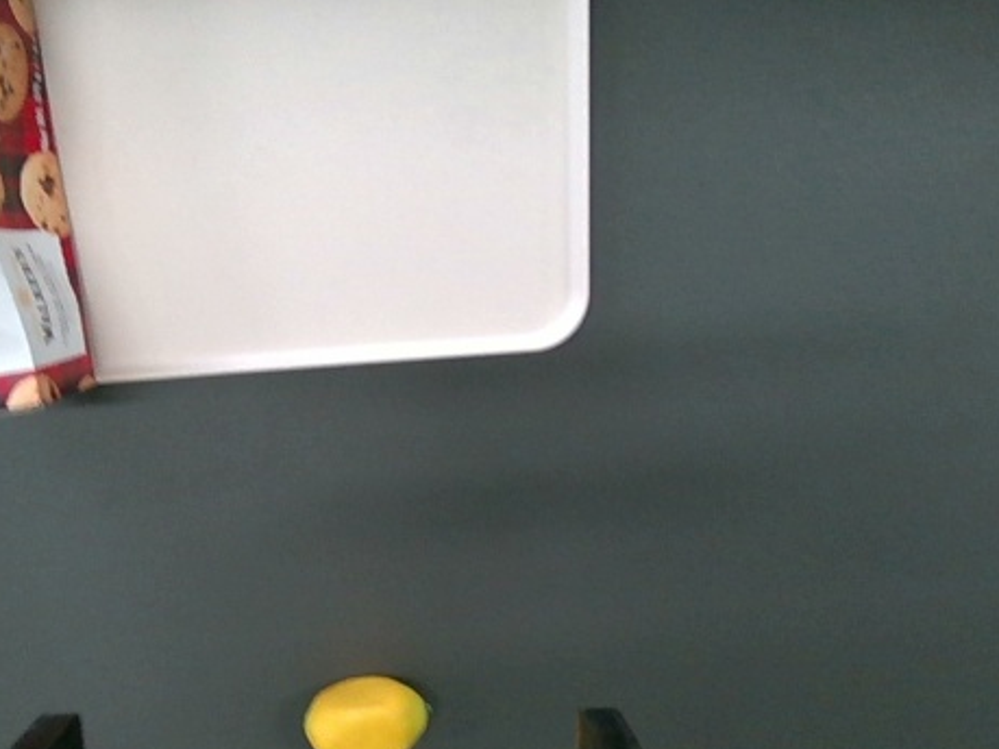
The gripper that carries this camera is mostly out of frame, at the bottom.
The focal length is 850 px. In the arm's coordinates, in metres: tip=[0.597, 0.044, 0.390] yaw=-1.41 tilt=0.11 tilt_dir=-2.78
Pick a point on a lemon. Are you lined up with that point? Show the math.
Lemon: pixel (364, 723)
Spot straight below the gripper: (349, 361)
Gap right in the image ≈ 0.004 m
Gap up in the image ≈ -0.242 m
Image right, in the arm's axes = (cos(yaw), sin(yaw)) = (cos(-1.41), sin(-1.41)) = (0.160, -0.987)
Image up, in the arm's axes = (-sin(yaw), cos(yaw)) = (0.987, 0.160)
Move = gap right × image right + gap up × image up = 0.004 × (0.160, -0.987) + (-0.242) × (0.987, 0.160) = (-0.238, -0.043) m
New position = tip + move = (0.597, 0.044) + (-0.238, -0.043) = (0.359, 0.001) m
Distance to move = √((-0.238)² + (-0.043)²) = 0.242 m
Lined up (within 0.02 m)? 0.242 ≥ 0.02, so no
